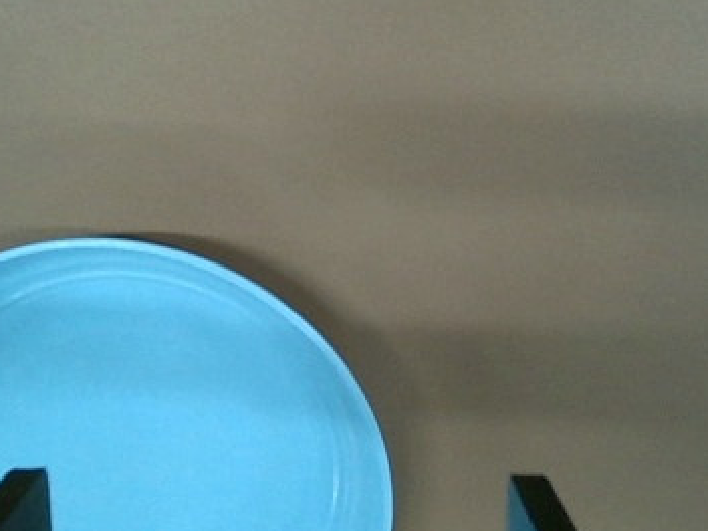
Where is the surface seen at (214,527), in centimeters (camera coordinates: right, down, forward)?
(-5.4, 10.0, 30.6)

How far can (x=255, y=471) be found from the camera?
11.76 inches

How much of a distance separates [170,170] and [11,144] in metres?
0.056

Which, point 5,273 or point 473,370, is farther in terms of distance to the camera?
point 473,370

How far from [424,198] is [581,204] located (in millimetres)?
55

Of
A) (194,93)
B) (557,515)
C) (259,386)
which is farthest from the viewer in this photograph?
(259,386)

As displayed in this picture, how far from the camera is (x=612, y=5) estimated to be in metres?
0.254

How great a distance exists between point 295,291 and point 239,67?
0.268ft

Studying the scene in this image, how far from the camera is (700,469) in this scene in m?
0.304

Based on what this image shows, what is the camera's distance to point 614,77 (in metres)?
0.261

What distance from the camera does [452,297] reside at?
0.284 meters

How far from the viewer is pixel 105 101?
26.3 cm

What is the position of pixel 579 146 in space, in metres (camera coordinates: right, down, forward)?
(0.078, -0.041, 0.268)

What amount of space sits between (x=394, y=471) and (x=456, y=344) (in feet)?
0.186

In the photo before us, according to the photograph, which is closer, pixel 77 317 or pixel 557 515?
pixel 557 515

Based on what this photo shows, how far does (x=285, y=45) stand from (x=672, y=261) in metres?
0.156

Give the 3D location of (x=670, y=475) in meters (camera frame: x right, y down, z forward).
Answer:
(0.121, 0.080, 0.305)

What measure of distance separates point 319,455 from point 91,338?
93 mm

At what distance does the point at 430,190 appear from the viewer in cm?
27.3

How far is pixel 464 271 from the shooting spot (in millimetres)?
281

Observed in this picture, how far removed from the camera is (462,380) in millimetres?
293

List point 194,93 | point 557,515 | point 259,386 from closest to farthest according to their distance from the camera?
1. point 557,515
2. point 194,93
3. point 259,386
